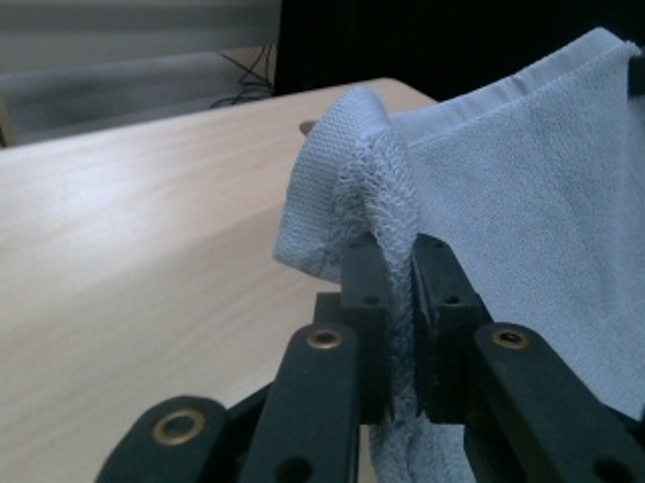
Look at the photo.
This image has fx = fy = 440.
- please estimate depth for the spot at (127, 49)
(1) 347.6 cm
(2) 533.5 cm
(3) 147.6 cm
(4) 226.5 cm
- (3) 147.6 cm
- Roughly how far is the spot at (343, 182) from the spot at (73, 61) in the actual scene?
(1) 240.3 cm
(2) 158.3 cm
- (2) 158.3 cm
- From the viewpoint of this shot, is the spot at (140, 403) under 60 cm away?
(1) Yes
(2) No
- (1) Yes
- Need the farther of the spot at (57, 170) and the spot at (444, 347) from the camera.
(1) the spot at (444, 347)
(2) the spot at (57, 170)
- (2) the spot at (57, 170)
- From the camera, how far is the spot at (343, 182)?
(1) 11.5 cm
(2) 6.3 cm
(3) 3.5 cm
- (1) 11.5 cm
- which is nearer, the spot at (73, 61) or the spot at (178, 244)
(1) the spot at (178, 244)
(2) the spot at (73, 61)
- (1) the spot at (178, 244)
